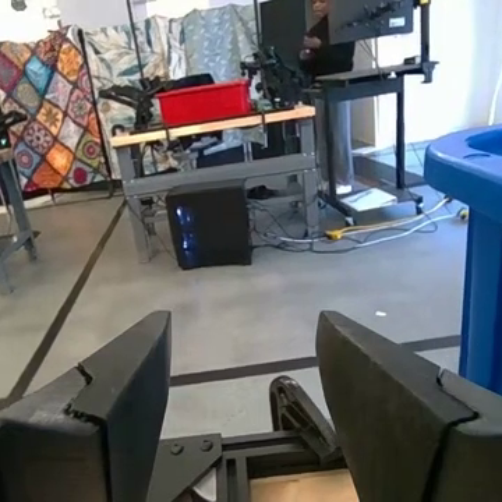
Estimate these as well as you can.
Query: In photo terms, if a rope tied to the patterned cloth seen at <41, 70> is pulled rightwards, does the patterned cloth seen at <41, 70> move toward the centre or away from the centre?
A. away from the centre B. toward the centre
Result: B
Query: For someone standing behind the camera and looking the same way, is the patterned cloth seen at <41, 70> to their right or left?
A. right B. left
Result: B
